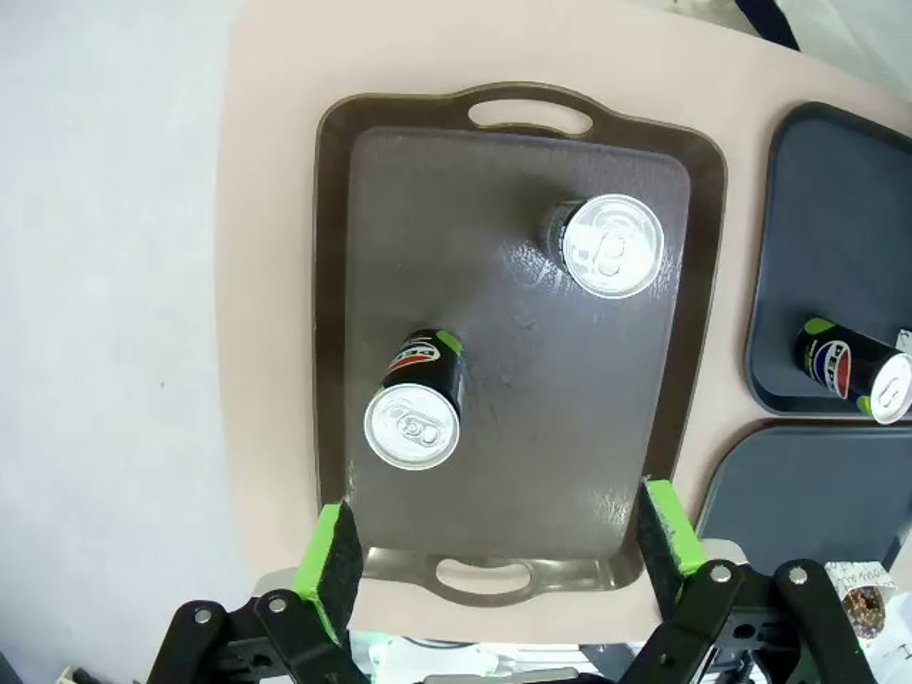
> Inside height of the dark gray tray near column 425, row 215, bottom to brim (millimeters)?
approx. 19mm
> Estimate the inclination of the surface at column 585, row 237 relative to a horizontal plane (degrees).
approx. 2°
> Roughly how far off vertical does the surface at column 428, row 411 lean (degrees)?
approx. 89°
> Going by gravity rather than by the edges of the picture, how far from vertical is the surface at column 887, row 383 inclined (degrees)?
approx. 88°
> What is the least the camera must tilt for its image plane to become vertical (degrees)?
approx. 74°
